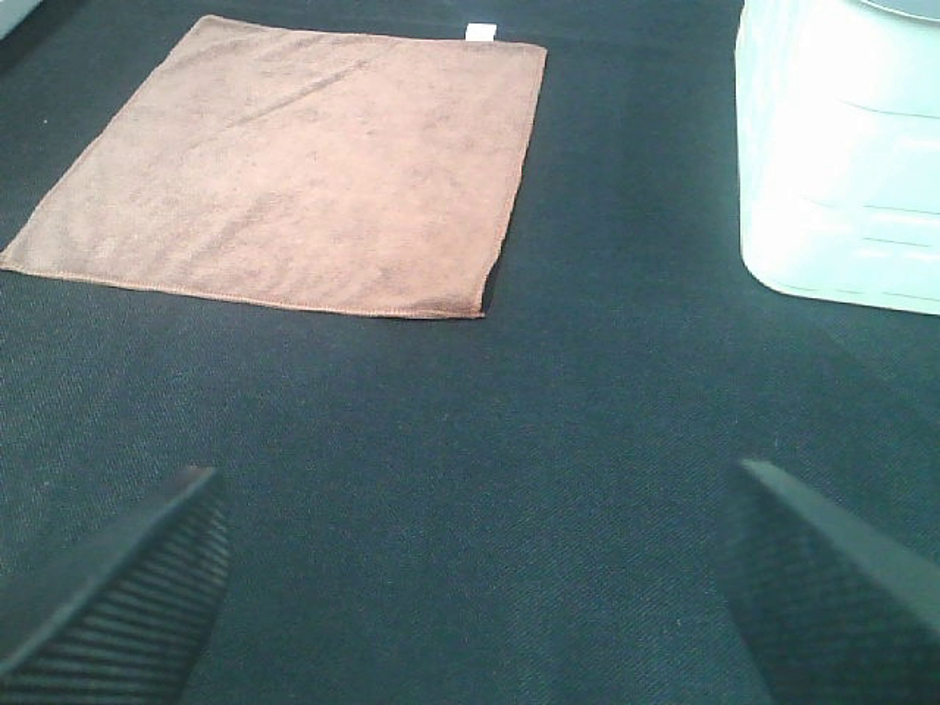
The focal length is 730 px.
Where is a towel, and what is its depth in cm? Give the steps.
Location: (301, 169)
Edges: (88, 148), (518, 186)
Span in pixels = sqrt((518 - 88)^2 + (186 - 148)^2) = 432 px
Physical span ≈ 33.2 cm
Depth = focal length * physical span / span in pixels = 730 * 33.2 / 432 = 56.1 cm
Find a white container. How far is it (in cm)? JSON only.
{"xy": [837, 74], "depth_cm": 34.6}
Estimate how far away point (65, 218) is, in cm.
52.3
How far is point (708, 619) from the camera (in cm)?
34.9
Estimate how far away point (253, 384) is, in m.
0.43
